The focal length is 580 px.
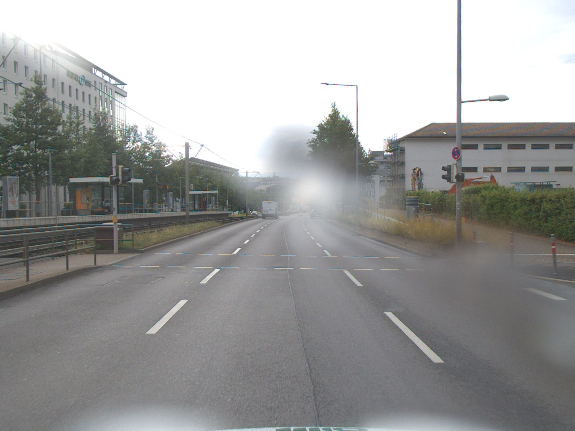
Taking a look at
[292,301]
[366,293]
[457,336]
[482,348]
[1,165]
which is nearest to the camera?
[482,348]

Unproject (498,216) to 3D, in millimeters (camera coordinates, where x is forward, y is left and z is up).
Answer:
(32256, -11780, -31)

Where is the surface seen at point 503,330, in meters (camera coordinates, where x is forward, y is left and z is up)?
(7.54, -2.81, -1.43)

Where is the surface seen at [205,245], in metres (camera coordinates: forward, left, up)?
(23.24, 3.28, -1.15)

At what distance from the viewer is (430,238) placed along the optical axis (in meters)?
21.5

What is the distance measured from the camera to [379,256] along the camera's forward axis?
18.9 m

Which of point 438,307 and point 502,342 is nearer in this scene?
point 502,342

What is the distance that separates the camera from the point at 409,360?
609 centimetres

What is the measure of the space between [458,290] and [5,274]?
32.7ft

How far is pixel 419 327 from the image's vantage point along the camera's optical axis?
761 cm

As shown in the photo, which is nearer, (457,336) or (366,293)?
(457,336)

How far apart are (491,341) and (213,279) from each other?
7.02 m

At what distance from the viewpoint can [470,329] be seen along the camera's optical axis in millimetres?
7606

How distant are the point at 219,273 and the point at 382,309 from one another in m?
5.66

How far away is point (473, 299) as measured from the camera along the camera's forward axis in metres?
10.1

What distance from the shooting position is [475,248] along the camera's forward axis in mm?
19566

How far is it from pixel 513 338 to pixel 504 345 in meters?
0.40

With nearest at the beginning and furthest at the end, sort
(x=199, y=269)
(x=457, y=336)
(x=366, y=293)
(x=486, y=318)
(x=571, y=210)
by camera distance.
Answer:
(x=457, y=336) < (x=486, y=318) < (x=366, y=293) < (x=199, y=269) < (x=571, y=210)

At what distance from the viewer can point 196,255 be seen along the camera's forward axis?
1867 cm

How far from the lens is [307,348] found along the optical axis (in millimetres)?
6497

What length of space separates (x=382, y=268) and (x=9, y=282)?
344 inches

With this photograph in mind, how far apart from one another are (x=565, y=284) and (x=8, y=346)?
10563mm

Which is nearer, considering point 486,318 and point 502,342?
point 502,342
